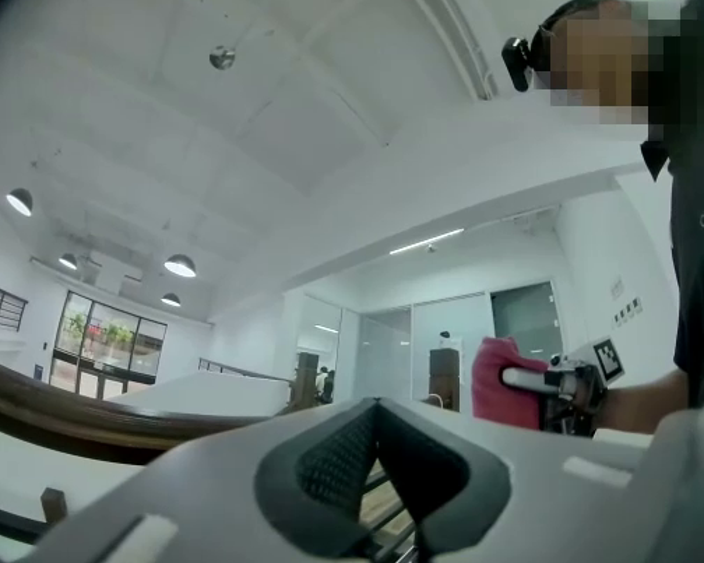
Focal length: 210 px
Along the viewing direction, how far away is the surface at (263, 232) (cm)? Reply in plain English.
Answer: The surface at (263, 232) appears at a camera distance of 385.8cm.
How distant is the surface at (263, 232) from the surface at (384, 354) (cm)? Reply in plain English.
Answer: The distance separating the surface at (384, 354) and the surface at (263, 232) is roughly 311.6cm.
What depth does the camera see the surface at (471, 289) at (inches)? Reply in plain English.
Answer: The camera sees the surface at (471, 289) at a depth of 109.3in.
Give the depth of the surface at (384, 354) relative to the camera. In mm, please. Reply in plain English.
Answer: The surface at (384, 354) appears at a camera distance of 3432mm.
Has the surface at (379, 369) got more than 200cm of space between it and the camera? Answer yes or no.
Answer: yes
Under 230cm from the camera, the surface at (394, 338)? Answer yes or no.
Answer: no
